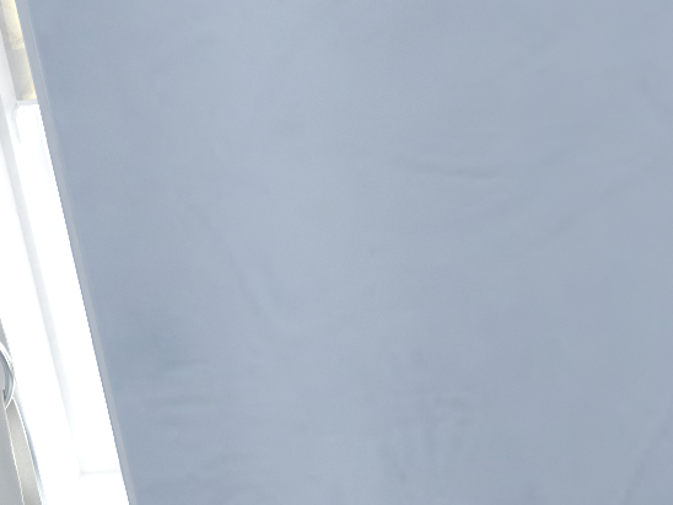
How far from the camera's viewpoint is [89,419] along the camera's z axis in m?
2.80

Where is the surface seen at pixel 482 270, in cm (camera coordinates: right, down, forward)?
(3, 0, 22)

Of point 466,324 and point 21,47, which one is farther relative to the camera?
point 21,47

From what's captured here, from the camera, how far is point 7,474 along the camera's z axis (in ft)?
8.41

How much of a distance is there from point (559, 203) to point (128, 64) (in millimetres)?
88

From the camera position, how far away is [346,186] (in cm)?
21

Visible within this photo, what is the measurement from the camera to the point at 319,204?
0.71ft

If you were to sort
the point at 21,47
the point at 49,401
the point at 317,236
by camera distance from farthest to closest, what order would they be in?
1. the point at 49,401
2. the point at 21,47
3. the point at 317,236

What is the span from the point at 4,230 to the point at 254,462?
2424mm

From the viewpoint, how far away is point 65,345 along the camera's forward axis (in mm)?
2729

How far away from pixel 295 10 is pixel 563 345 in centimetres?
9

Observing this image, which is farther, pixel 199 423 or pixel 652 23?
pixel 199 423

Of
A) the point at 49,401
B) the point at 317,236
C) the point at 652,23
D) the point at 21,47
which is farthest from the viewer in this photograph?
the point at 49,401

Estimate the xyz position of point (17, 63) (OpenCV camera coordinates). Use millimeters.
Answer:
(-714, -425, 2449)

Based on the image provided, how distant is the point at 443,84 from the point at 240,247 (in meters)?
0.05

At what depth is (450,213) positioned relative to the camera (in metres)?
0.21

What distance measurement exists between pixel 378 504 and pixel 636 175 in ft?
0.30

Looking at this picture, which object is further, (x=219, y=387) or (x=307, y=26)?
(x=219, y=387)

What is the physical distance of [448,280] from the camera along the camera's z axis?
221 millimetres

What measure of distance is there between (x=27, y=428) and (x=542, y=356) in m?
2.53

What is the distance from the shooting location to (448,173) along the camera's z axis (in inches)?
8.4

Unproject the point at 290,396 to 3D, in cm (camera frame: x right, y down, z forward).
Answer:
(-1, 3, 23)

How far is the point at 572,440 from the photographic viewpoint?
0.76ft
